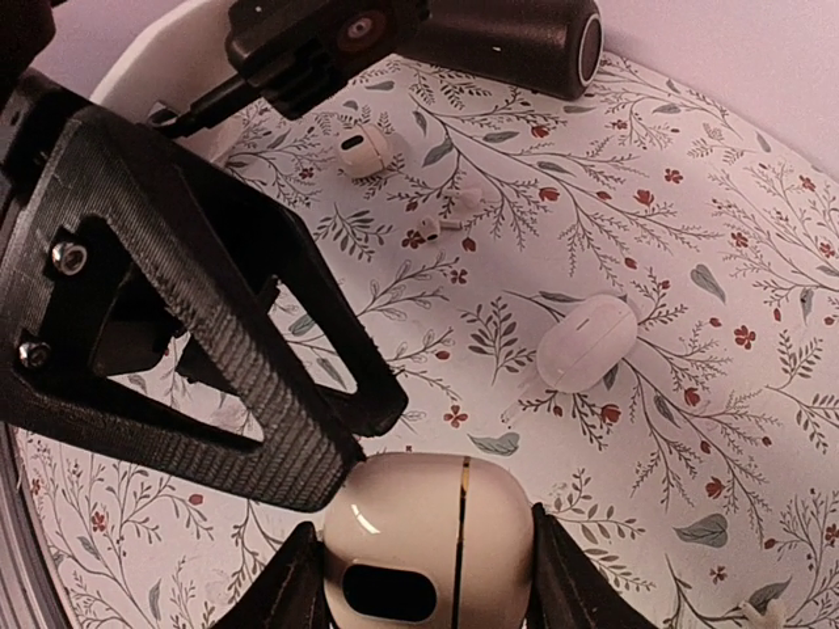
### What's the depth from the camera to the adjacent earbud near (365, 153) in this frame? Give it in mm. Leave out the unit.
334

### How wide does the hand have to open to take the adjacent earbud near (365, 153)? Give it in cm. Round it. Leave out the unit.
4

